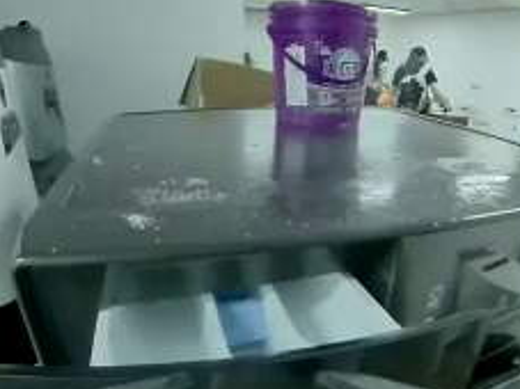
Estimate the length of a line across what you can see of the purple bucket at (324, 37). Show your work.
Actual span ≈ 13.7 cm
Edges: (276, 66), (367, 66)
Span in the image = 367 - 276 = 91 px
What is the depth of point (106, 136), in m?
0.452
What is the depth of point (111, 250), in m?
0.168
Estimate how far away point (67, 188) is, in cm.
25.2
